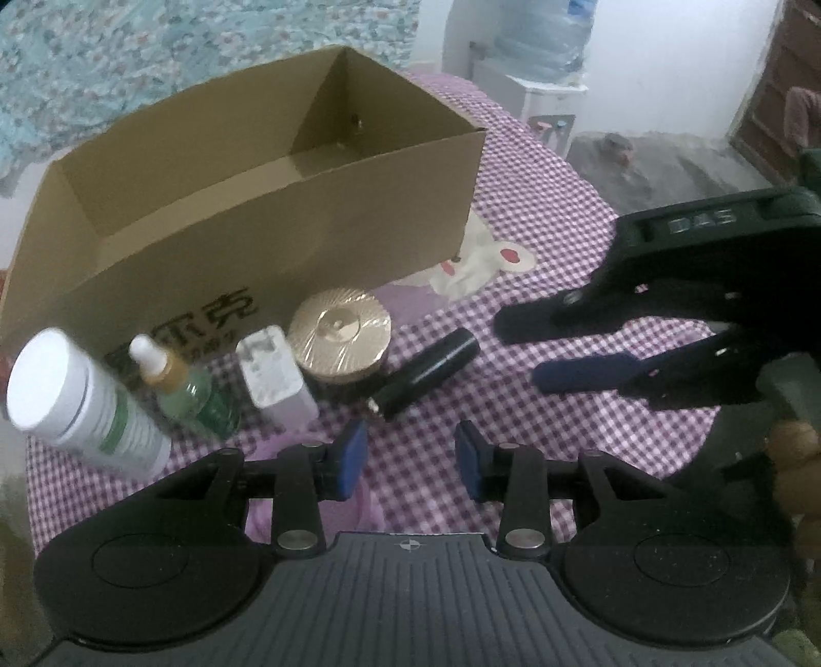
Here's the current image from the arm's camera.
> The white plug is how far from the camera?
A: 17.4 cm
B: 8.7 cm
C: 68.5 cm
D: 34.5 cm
A
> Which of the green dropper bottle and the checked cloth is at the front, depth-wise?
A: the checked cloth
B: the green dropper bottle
B
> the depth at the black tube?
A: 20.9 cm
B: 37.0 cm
A
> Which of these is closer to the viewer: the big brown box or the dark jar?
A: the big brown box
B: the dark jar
A
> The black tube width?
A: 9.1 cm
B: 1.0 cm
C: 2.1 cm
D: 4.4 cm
C
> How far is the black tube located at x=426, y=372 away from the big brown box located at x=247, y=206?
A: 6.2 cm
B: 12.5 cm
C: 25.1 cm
B
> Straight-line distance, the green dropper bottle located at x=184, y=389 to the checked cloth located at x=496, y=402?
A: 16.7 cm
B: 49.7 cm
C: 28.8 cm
A
